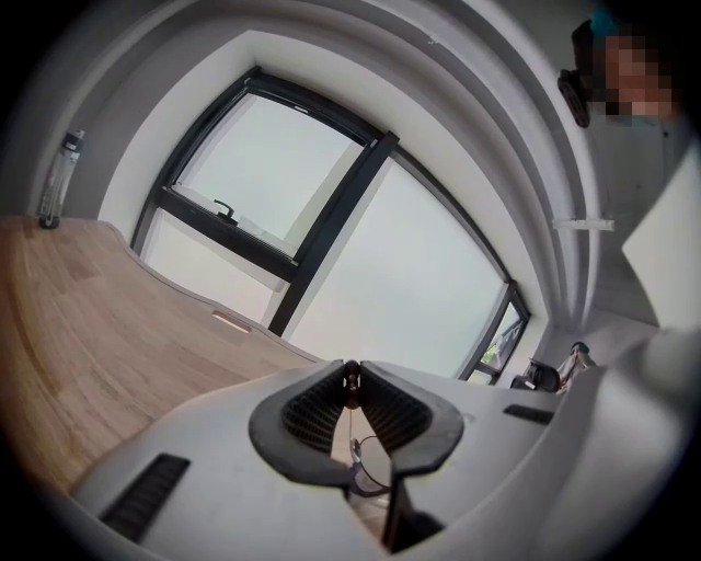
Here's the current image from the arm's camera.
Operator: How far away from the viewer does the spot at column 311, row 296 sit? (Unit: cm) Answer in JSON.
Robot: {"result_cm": 84.6}
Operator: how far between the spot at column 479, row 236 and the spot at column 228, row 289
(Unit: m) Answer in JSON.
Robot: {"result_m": 1.624}
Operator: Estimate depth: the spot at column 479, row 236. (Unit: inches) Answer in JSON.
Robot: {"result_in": 39.8}
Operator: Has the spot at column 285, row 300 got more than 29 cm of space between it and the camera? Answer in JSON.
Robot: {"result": true}
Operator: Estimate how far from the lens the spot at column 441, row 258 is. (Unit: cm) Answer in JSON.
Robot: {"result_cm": 101.9}
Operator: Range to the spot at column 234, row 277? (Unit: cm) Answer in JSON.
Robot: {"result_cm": 72.0}
